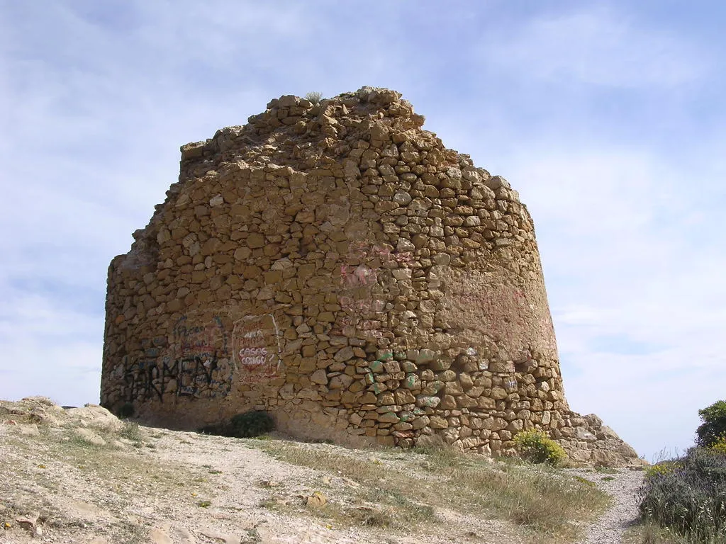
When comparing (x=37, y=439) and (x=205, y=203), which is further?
(x=205, y=203)

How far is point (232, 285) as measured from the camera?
10.5 metres

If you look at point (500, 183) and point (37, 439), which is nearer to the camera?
point (37, 439)

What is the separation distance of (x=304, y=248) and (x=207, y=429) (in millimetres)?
2723

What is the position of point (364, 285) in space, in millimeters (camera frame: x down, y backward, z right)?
(182, -10000, 23)

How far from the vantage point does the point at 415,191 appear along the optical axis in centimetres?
1050

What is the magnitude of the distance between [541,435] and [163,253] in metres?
6.09

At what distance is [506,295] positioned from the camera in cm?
1082

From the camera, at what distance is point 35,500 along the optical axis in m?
4.92

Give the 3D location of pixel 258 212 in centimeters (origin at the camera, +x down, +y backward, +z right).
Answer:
(-82, -1059, -146)

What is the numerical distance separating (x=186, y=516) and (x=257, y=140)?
7.33 meters

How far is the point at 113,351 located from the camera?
40.0ft

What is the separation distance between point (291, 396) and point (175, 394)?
1.99 metres

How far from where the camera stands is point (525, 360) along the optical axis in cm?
1073

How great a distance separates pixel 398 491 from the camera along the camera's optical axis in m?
6.96

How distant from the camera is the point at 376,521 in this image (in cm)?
592

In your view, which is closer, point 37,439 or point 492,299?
point 37,439

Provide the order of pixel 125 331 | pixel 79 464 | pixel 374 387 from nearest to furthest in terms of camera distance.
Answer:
pixel 79 464
pixel 374 387
pixel 125 331

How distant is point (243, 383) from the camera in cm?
1015

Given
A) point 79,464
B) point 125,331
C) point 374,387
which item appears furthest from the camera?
point 125,331

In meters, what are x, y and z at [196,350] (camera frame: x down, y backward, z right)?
(1.11, -10.69, -2.35)

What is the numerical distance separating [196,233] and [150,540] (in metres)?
6.87

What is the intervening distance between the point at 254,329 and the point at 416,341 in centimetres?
219
